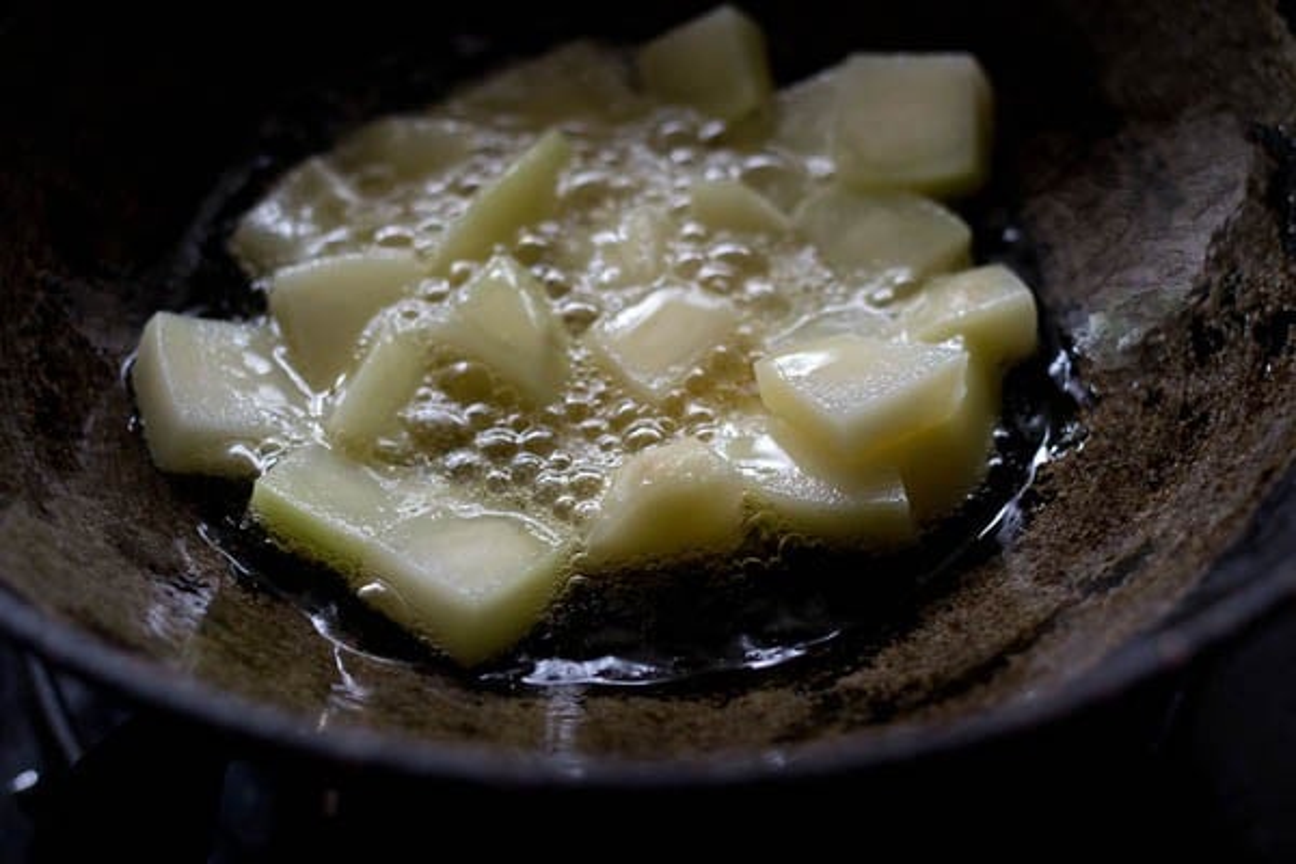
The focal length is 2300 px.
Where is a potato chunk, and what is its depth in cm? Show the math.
Location: (415, 549)
Edges: (258, 480), (543, 608)
Size in pixels = sqrt((543 - 258)^2 + (608 - 480)^2) = 312 px
Real size: about 4.9 cm
Distance from the camera = focal length * real size / size in pixels = 2300 * 4.9 / 312 = 36.1 cm
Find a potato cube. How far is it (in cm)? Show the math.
Location: (860, 392)
Edges: (761, 394), (964, 387)
Size in pixels = sqrt((964 - 761)^2 + (394 - 387)^2) = 203 px
Real size: about 3.2 cm
Distance from the camera = focal length * real size / size in pixels = 2300 * 3.2 / 203 = 36.3 cm
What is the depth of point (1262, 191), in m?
0.38
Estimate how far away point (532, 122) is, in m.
0.45
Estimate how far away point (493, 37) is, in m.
0.48
